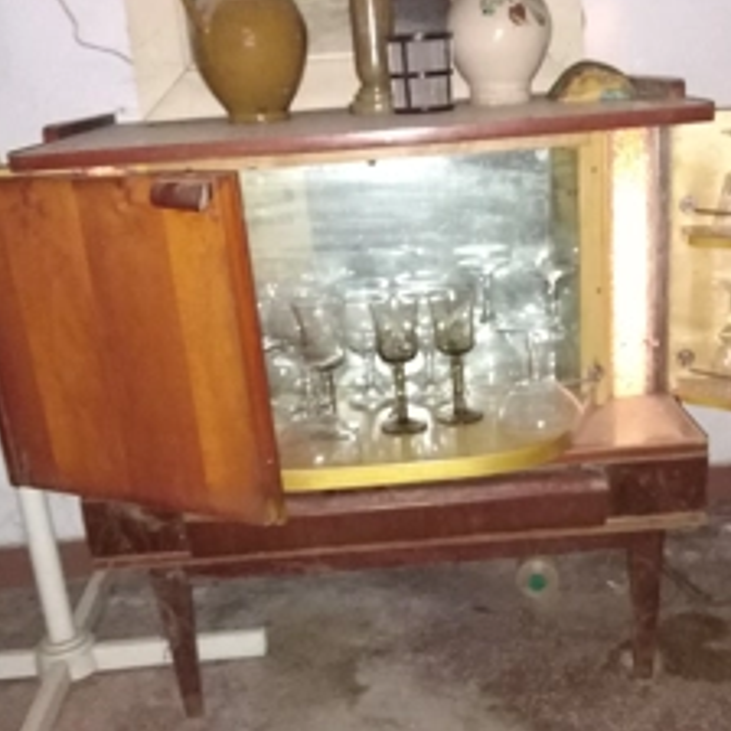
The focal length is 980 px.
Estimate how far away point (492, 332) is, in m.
1.41
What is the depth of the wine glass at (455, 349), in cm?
133.3
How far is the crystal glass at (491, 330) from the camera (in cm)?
145.4
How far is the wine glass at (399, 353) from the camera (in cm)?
130.8
